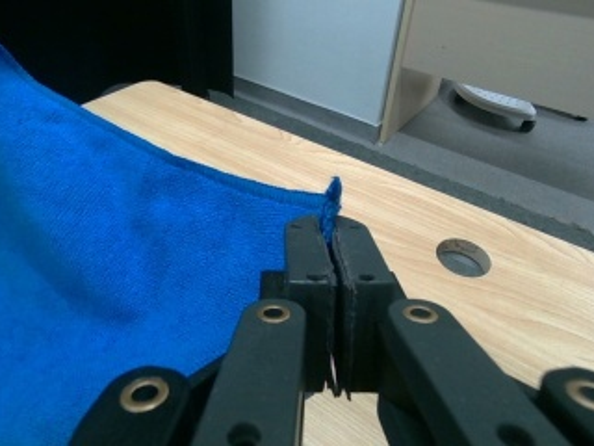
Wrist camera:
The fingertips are 19.4 centimetres off the work surface.
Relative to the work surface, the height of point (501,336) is 0.0 centimetres.
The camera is 27.3 centimetres above the work surface.
